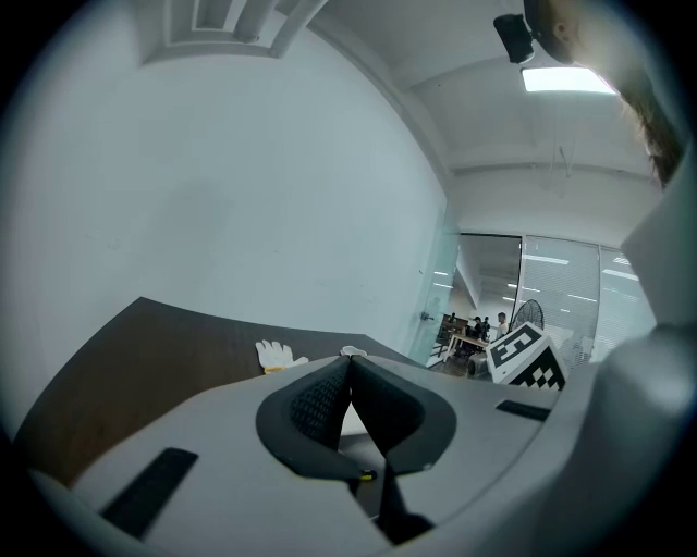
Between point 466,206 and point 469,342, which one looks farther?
point 469,342

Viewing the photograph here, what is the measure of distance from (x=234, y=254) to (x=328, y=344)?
56.9 centimetres

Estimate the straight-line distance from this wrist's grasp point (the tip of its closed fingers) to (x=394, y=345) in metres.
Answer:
1.569

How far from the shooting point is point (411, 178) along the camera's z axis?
51.69 inches

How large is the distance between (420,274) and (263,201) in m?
1.548

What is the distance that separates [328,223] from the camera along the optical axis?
83.9 cm

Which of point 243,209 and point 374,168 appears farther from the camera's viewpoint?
point 374,168

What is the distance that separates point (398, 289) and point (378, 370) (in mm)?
1358

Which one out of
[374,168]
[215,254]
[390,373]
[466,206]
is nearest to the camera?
[390,373]

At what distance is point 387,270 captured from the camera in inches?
48.67

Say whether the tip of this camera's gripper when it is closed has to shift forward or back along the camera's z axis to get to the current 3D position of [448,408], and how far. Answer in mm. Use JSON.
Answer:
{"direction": "back", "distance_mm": 65}

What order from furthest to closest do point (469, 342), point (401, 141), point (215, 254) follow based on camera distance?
point (469, 342)
point (401, 141)
point (215, 254)

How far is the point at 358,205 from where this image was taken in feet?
3.134

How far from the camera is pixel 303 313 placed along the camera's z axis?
2.684 feet

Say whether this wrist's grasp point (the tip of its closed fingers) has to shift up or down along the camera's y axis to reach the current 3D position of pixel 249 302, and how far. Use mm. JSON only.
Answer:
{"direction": "down", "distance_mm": 56}

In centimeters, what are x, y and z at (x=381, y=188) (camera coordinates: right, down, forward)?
(22.6, -62.7, 107.0)

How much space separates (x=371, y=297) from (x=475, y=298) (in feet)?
12.133

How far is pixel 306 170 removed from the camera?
0.707 meters

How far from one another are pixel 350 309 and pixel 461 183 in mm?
3123

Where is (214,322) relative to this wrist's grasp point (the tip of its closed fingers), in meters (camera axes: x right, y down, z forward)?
(-0.514, 0.115, 0.394)

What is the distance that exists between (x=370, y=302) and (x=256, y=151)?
109.0cm

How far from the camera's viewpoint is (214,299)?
545 millimetres

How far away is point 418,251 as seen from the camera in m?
1.549

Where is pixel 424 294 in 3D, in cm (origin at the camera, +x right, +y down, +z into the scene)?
(84.4, 19.1, 177.1)

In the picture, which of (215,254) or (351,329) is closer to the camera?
(215,254)

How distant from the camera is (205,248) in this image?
50.1 centimetres

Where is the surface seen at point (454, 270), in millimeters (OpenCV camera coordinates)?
(1643, -112, 2330)
